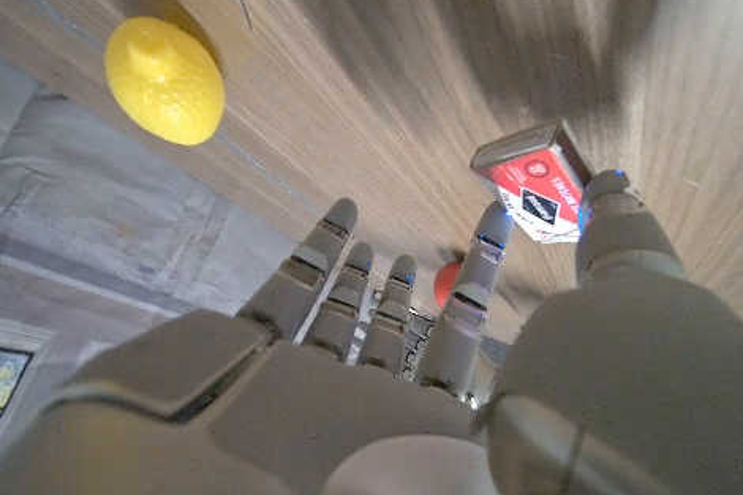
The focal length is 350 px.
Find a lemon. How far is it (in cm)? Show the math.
Pixel: (165, 81)
Opposite edges: (136, 122), (193, 37)
Size in the image = √((193 - 136)² + (122 - 37)²) = 102 px
Actual size ≈ 5.7 cm
Distance from the camera = focal length × actual size / size in the image = 350 × 5.7 / 102 = 19.6 cm
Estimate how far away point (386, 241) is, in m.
0.466
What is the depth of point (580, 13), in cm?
11.4
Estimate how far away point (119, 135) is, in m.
0.496
